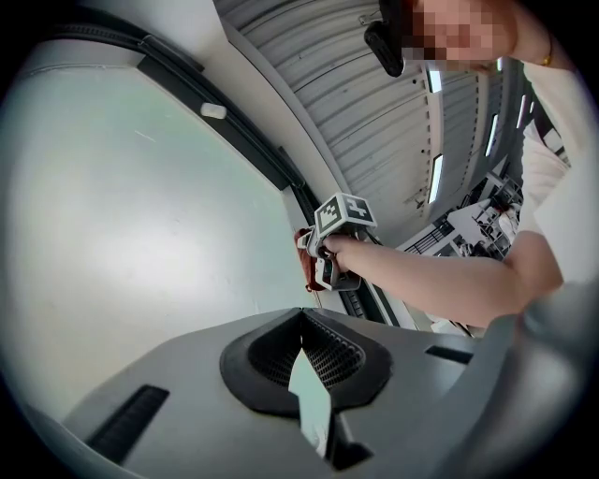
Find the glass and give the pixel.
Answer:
(121, 215)

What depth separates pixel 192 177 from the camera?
199mm

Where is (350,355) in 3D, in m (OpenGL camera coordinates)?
(0.025, -0.059, -0.057)

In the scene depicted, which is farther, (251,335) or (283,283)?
(283,283)

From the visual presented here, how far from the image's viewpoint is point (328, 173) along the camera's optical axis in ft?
4.79

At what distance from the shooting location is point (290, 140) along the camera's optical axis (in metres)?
1.10

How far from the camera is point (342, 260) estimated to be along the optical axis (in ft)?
0.77

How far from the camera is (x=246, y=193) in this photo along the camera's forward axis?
341mm

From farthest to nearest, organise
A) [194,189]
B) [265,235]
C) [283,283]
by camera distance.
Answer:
[265,235] → [283,283] → [194,189]

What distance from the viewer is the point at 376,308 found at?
29.1cm

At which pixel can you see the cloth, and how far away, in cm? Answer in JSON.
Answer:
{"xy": [304, 261], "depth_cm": 33.3}

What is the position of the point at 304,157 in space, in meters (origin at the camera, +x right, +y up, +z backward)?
(0.045, 0.773, -1.252)

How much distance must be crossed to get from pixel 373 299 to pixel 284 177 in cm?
55.6

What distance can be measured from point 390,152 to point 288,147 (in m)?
1.61

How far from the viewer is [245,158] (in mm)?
471

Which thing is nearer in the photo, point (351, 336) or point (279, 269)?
point (351, 336)

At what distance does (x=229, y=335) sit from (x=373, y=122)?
84.56 inches

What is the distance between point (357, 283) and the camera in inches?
9.59

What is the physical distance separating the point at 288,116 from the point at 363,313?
4.463 ft
